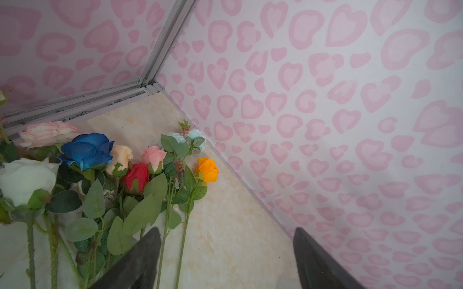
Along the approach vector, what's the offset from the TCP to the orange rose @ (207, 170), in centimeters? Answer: ~31 cm
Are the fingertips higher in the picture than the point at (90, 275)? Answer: Yes
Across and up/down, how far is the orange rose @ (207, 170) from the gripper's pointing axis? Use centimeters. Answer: Left 4 cm, down 17 cm
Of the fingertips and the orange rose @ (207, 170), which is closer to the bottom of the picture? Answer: The fingertips
